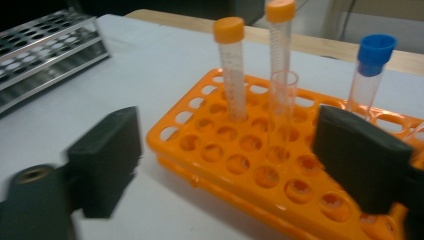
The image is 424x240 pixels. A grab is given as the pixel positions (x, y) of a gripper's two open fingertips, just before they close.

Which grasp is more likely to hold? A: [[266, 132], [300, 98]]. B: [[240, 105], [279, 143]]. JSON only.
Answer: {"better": "A", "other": "slips"}

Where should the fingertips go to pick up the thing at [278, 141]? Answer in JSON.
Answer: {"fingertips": [[261, 133], [300, 95]]}

